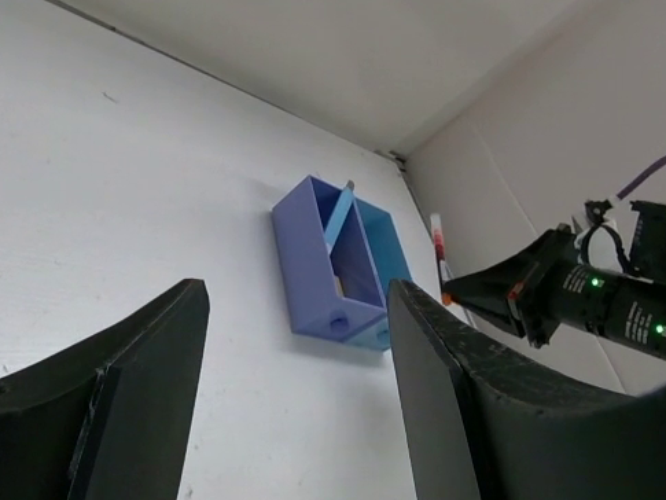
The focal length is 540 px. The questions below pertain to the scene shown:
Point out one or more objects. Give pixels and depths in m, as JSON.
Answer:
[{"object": "box", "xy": [320, 253], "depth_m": 0.559}]

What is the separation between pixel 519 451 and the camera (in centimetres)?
5.4

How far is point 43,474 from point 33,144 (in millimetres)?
461

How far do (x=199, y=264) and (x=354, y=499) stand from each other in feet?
0.854

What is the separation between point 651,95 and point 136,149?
72.8 centimetres

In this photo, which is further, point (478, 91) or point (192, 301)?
point (478, 91)

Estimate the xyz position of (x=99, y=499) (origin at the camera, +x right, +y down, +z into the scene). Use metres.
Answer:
(-0.033, 0.036, 0.077)

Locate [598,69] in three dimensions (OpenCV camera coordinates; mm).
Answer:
(420, -287, 849)

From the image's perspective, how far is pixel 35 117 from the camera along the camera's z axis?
1.526 feet

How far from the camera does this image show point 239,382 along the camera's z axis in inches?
18.64

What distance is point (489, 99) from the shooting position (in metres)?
0.977

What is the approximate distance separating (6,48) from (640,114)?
0.826 metres

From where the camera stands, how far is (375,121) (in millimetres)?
957

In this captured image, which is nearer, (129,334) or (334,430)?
(129,334)

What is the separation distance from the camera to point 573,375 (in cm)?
82.3

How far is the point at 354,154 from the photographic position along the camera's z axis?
2.991ft

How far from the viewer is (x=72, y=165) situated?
18.38 inches

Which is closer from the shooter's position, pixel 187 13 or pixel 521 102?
pixel 187 13
